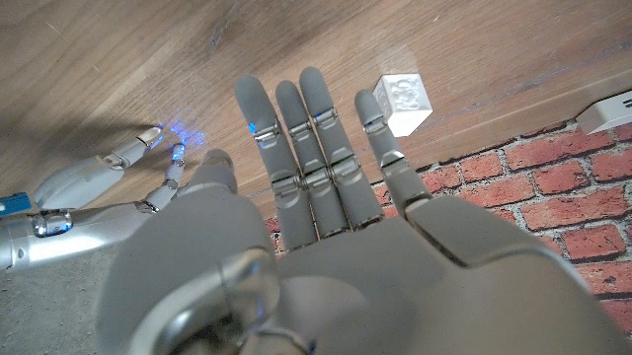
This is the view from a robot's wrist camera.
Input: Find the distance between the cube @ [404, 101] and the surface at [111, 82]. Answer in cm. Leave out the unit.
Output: 30.8
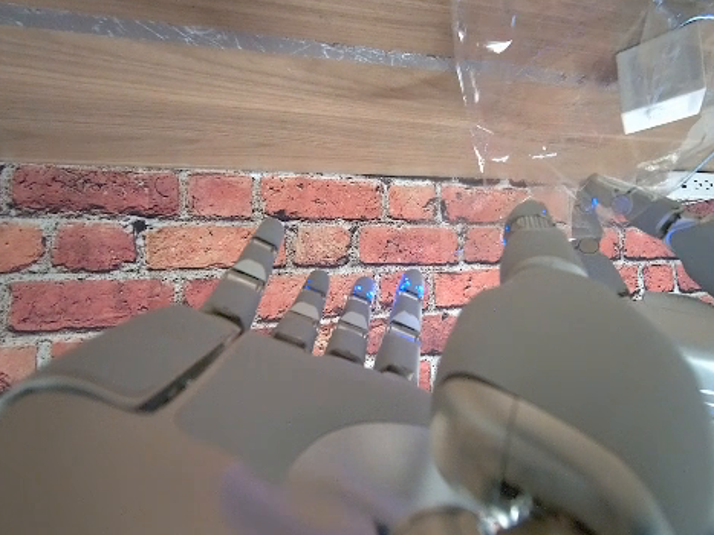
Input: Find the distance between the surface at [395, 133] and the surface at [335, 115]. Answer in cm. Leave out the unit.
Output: 8.3
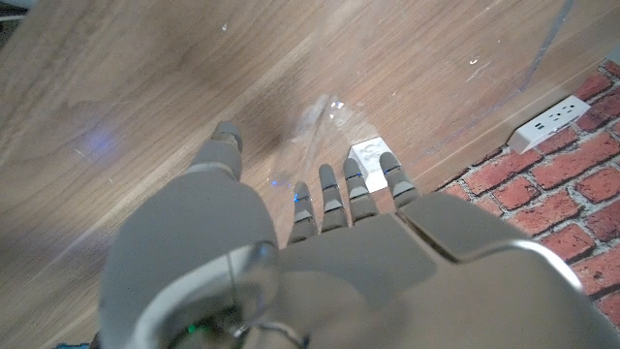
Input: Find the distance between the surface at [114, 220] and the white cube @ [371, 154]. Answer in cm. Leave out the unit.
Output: 33.1
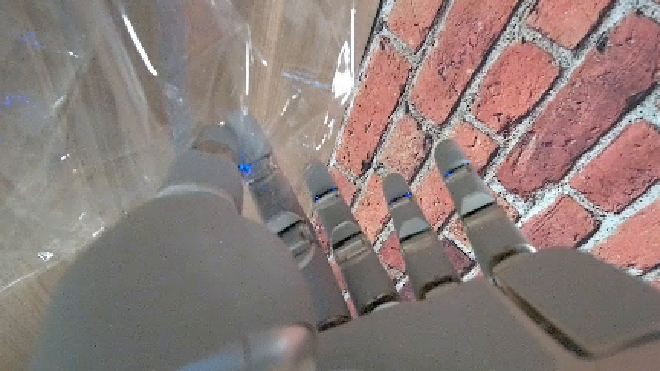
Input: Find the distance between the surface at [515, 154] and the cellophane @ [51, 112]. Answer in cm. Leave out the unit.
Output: 41.8
